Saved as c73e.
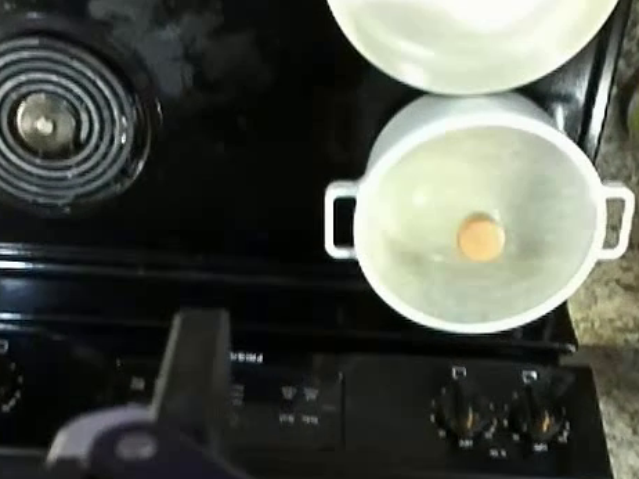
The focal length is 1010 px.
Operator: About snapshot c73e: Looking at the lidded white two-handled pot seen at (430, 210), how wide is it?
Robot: 9.5 inches.
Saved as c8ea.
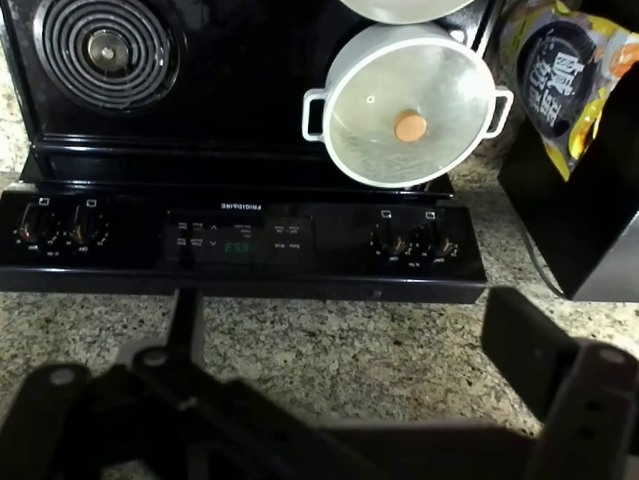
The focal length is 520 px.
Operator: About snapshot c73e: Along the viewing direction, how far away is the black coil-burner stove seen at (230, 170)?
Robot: 44.0 inches.
